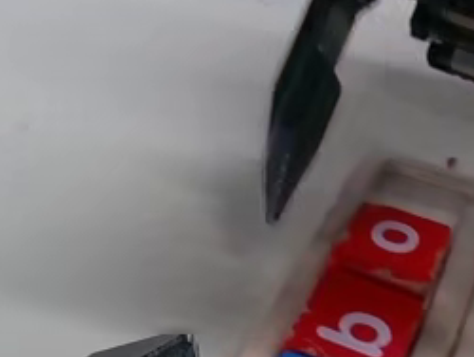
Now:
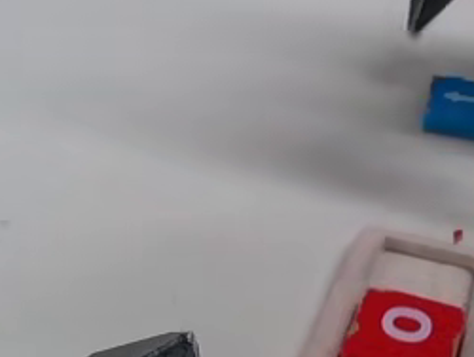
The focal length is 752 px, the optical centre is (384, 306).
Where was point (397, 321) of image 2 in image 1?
[386, 233]
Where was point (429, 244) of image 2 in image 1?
[427, 169]
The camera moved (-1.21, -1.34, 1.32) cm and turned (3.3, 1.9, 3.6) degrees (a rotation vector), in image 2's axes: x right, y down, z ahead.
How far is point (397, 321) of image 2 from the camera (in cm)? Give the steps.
Same point in image 1: (386, 233)
Lens distortion: small
With the camera's turn undone = (386, 233) rotated by (-3.3, -1.9, -3.6) degrees = (358, 277)
Disparity in y = 277 - 321 = -44 px
Pixels from centre = 277 - 306 = -29 px
Depth = (focal length * move down - pixels from centre * move ahead) / disparity = (752 * (-1.34) - (-29) * 1.32) / (-44) = (-1007.68 - (-38.28)) / (-44) = -969.4 / (-44) = 22.0 cm
